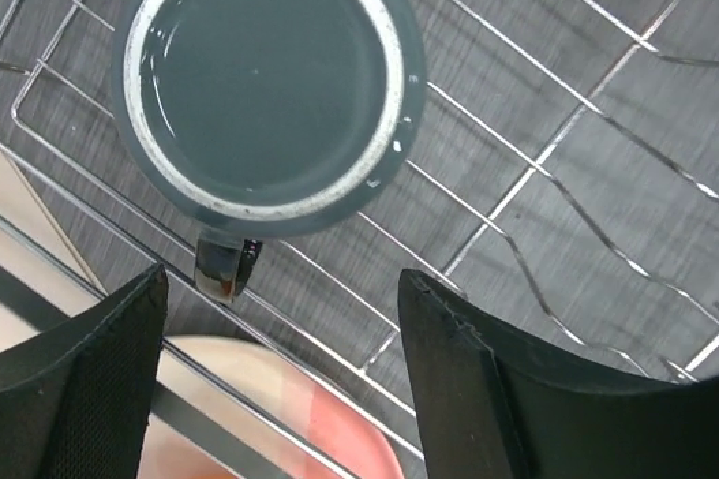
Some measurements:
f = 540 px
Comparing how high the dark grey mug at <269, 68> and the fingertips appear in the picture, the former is higher.
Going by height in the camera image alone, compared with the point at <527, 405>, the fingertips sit higher.
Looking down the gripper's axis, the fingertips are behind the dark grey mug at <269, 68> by 1.2 inches.
